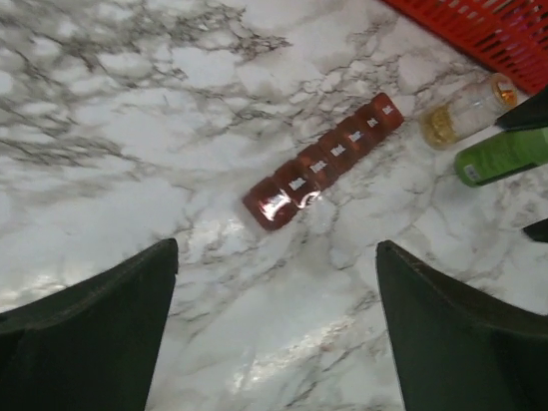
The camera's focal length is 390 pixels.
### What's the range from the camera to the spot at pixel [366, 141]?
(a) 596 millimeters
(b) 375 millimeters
(b) 375 millimeters

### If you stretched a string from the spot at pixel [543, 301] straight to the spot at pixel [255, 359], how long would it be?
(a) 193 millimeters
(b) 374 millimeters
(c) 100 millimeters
(b) 374 millimeters

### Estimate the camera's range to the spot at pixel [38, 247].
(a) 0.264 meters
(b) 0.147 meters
(a) 0.264 meters

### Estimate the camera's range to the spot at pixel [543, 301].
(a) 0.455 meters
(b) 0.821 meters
(a) 0.455 meters

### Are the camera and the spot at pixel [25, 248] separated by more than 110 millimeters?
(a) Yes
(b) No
(a) Yes

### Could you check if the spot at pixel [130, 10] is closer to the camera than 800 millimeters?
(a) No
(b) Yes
(b) Yes

